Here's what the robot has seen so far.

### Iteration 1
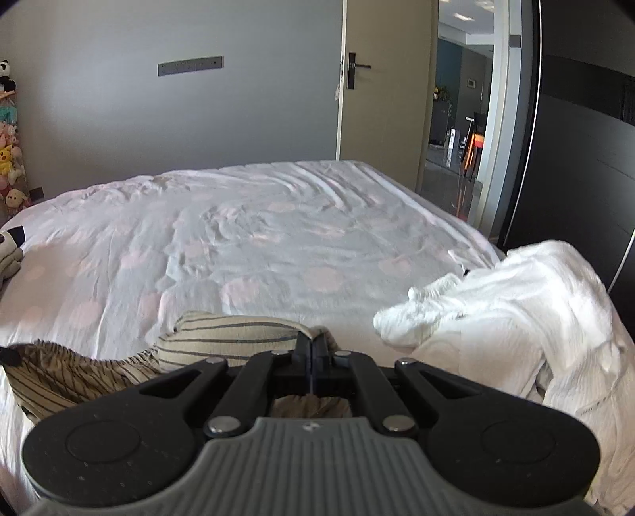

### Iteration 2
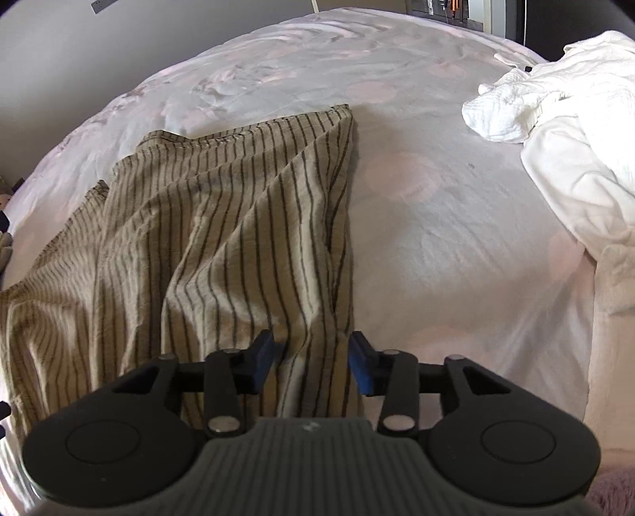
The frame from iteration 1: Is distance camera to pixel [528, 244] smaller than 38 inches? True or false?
False
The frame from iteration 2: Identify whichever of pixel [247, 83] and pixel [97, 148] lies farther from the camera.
Seen from the camera, of pixel [247, 83] and pixel [97, 148] the further one is pixel [97, 148].
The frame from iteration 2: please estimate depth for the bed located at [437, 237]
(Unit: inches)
The bed located at [437, 237] lies at roughly 8.0 inches from the camera.
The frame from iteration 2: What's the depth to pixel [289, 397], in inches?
The distance between the lens and pixel [289, 397] is 5.5 inches.
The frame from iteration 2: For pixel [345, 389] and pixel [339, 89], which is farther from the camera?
Of pixel [345, 389] and pixel [339, 89], the one farther from the camera is pixel [339, 89].
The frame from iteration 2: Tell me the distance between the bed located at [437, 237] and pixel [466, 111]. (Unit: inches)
The distance of the bed located at [437, 237] from pixel [466, 111] is about 6.4 inches.
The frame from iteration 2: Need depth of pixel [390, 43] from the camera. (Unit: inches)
The estimated depth of pixel [390, 43] from the camera is 17.9 inches.
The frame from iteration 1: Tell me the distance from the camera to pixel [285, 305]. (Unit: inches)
From where the picture was taken, pixel [285, 305] is about 18.3 inches away.
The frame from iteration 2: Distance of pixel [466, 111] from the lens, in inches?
The scene depth at pixel [466, 111] is 9.8 inches.
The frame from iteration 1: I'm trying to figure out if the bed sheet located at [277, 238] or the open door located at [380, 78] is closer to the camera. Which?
Checking the bed sheet located at [277, 238] against the open door located at [380, 78], the one with less depth is the bed sheet.
